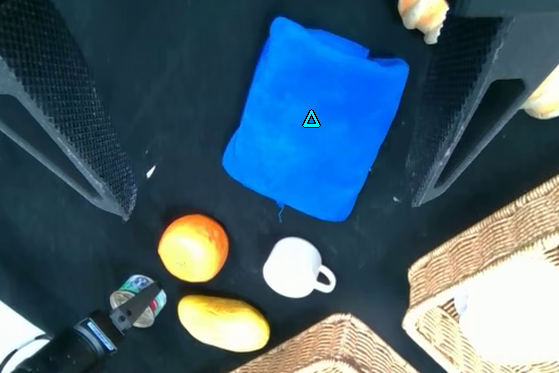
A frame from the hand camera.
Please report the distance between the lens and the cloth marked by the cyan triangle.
~28.8cm

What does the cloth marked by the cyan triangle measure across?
~11.4cm

